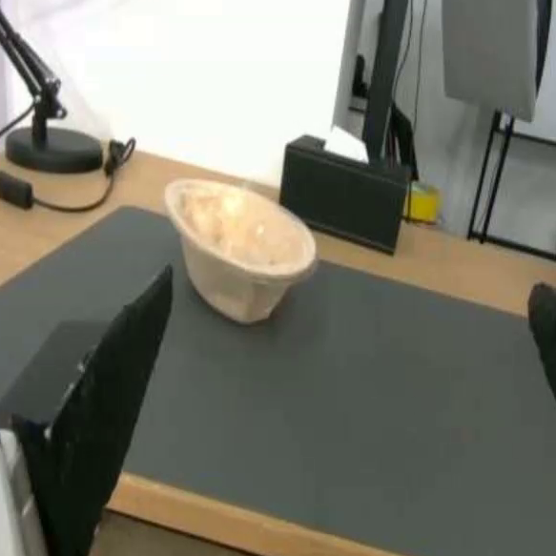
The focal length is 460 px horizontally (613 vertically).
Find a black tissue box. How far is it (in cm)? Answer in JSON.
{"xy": [347, 198], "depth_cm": 73.1}
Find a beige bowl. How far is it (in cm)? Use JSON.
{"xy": [236, 265], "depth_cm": 41.7}
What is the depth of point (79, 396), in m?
0.09
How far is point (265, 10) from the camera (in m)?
0.84
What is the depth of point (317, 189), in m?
0.74
